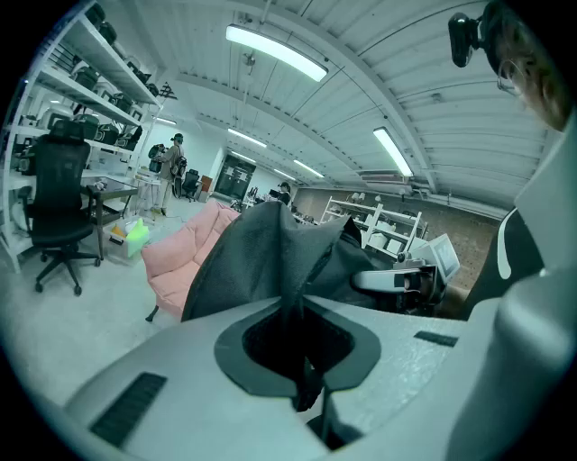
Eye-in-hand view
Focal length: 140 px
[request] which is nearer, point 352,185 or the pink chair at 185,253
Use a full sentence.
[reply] Looking at point 352,185 and the pink chair at 185,253, the camera sits closer to the pink chair at 185,253.
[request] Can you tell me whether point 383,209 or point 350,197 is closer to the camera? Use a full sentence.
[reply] Comparing point 383,209 with point 350,197, the nearer to the camera is point 383,209.
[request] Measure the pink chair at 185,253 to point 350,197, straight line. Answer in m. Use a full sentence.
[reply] From the pink chair at 185,253 to point 350,197 it is 4.47 metres.
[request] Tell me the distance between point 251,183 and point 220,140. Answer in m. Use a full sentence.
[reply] The estimated distance from point 220,140 to point 251,183 is 2.16 metres.
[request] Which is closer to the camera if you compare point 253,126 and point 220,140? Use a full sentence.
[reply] In the comparison between point 253,126 and point 220,140, the closer to the camera is point 253,126.
